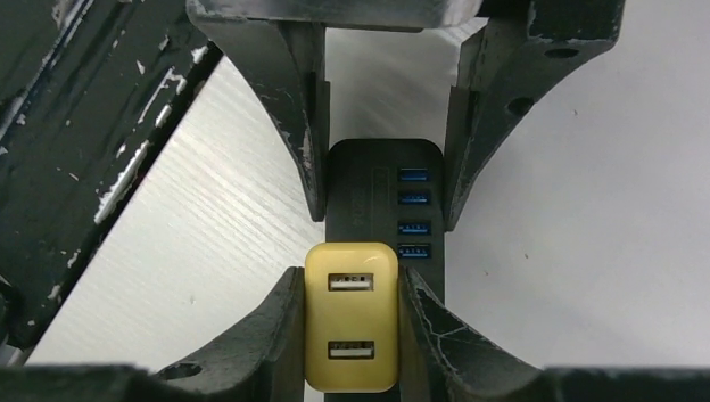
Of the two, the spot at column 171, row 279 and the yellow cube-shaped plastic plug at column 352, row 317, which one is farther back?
the spot at column 171, row 279
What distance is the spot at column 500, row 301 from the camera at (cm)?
23.2 centimeters
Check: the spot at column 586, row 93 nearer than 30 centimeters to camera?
yes
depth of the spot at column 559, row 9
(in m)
0.110 meters
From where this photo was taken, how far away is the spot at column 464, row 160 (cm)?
17.2 centimeters
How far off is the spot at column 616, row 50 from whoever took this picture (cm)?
22.8 centimeters
